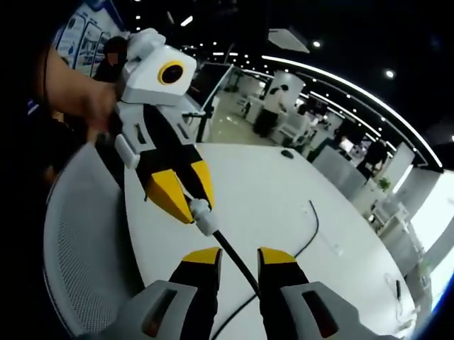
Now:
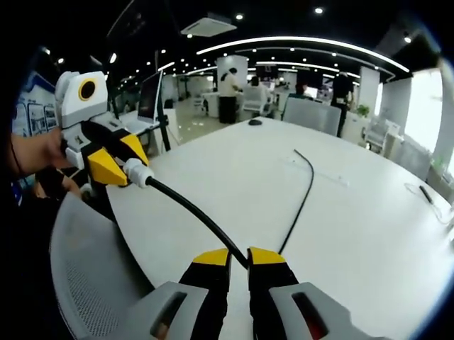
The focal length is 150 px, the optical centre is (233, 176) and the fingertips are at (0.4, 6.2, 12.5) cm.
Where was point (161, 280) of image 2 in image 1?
[152, 278]
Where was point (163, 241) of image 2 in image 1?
[166, 238]
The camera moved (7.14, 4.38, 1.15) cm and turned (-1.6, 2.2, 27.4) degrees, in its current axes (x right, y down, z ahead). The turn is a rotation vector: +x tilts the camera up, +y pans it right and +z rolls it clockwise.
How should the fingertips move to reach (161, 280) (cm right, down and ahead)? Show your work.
Same point in image 1: (152, 278)
Lens distortion: too large to triangulate
Depth ≈ 21.1 cm
Right of the camera ≈ -13.8 cm
Down from the camera ≈ 20.0 cm
Offset = (right, down, depth) - fingertips = (-13.8, 20.0, 21.1) - (0.4, 6.2, 12.5) = (-14.2, 13.8, 8.6) cm
Would closing now pinch that exact spot? no
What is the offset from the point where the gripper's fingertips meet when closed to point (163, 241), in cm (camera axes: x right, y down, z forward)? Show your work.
Same point in image 1: (166, 238)
Lens distortion: too large to triangulate
Depth ≈ 28.8 cm
Right of the camera ≈ -15.7 cm
Down from the camera ≈ 14.7 cm
Offset = (right, down, depth) - fingertips = (-15.7, 14.7, 28.8) - (0.4, 6.2, 12.5) = (-16.1, 8.5, 16.3) cm
Would closing now pinch that exact spot? no
